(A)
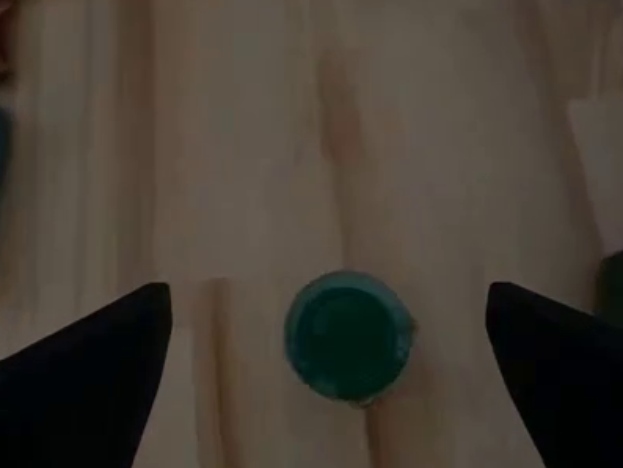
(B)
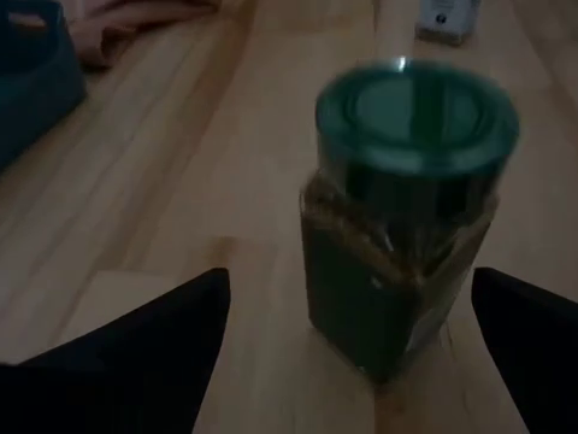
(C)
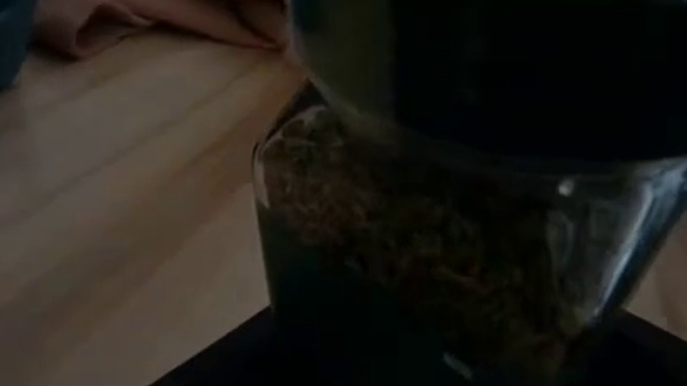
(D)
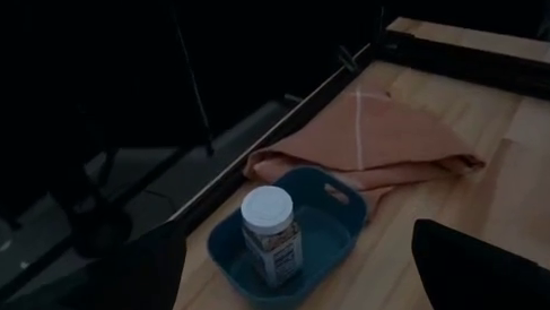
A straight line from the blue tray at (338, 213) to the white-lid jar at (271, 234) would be 13 centimetres long.
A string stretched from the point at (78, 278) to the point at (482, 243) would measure 9 centimetres.
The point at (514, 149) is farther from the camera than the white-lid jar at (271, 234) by 18 centimetres.
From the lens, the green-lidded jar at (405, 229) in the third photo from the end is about 8 centimetres away.
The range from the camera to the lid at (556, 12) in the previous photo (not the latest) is 5 centimetres.
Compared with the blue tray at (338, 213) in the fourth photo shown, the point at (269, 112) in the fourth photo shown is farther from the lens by 167 centimetres.
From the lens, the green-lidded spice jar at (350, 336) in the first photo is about 18 centimetres away.
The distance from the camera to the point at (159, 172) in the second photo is 25 centimetres.
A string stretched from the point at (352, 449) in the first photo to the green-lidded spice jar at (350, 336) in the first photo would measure 12 centimetres.
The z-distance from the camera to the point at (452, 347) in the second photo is 16 centimetres.
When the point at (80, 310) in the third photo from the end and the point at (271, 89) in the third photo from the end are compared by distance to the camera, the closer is the point at (80, 310) in the third photo from the end.
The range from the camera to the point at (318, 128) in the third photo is 7 centimetres.
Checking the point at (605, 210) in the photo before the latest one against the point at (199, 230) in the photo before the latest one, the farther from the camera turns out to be the point at (199, 230) in the photo before the latest one.
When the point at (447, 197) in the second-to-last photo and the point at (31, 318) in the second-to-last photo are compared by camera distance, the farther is the point at (31, 318) in the second-to-last photo.
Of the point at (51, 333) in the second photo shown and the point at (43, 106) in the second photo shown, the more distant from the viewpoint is the point at (43, 106) in the second photo shown.
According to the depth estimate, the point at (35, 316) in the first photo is 31 centimetres from the camera.
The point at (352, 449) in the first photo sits 27 centimetres from the camera.
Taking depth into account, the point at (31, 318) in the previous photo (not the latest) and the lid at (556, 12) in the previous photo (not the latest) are 18 centimetres apart.
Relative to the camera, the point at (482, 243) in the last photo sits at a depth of 9 centimetres.
